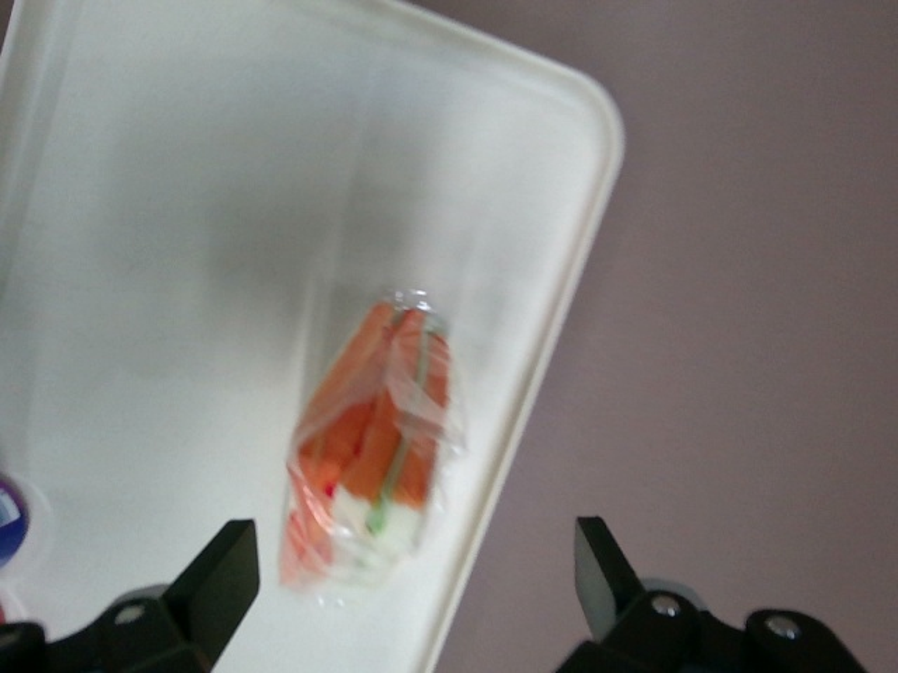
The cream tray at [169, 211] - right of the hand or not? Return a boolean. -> false
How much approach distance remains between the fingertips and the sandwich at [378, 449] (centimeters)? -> 3.9 centimeters
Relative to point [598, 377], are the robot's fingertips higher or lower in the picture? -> lower
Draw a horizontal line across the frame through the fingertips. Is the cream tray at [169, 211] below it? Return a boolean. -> false
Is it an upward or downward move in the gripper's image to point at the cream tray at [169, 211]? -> up
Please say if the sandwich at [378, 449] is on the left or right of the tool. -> left
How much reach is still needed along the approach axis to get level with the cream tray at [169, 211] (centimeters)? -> 10.5 centimeters
